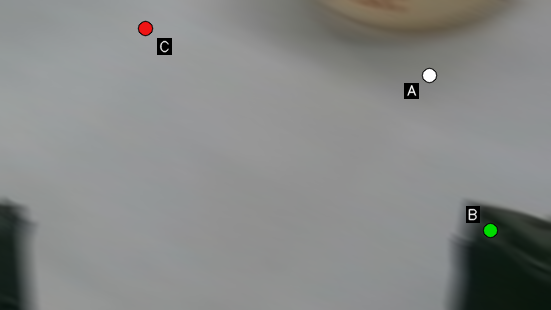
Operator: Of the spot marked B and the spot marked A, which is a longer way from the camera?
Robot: spot marked A
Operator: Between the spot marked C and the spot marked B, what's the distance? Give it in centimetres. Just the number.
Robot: 20.9
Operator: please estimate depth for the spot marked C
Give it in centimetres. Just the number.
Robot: 26.8
